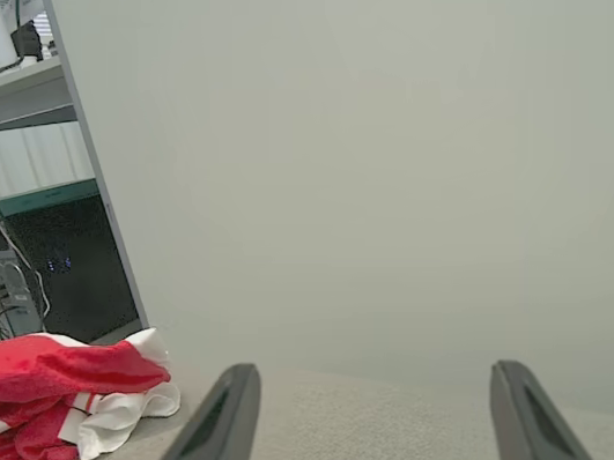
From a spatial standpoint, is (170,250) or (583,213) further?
(170,250)

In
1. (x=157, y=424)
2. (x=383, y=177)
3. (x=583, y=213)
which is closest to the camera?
(x=157, y=424)

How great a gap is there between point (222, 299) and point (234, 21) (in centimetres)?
44.8

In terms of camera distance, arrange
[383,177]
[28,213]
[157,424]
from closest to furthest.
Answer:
1. [157,424]
2. [383,177]
3. [28,213]

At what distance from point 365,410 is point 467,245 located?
1.025 feet

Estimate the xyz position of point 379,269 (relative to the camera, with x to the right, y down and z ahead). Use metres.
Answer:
(0.100, 0.056, 0.789)

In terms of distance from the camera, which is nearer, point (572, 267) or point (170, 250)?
point (572, 267)

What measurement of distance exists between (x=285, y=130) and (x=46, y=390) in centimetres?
49.8

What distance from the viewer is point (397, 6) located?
0.68m

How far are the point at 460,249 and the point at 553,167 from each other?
152 millimetres

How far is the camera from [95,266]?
1.89 metres

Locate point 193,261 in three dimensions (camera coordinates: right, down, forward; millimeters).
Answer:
(-197, 57, 1022)

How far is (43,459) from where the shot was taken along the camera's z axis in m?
0.45

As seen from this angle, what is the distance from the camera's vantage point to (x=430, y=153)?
0.70 metres

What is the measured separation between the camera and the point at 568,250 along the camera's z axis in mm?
627

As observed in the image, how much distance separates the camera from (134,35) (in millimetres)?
955

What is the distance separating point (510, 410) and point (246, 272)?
86.9 cm

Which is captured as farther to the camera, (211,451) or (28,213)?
(28,213)

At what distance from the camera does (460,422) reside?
0.41 metres

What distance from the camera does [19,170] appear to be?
7.877 ft

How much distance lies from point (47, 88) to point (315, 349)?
70.2 cm

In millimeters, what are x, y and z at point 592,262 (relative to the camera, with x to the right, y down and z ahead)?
(318, 36, 613)

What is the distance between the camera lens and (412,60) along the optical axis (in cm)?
68.9
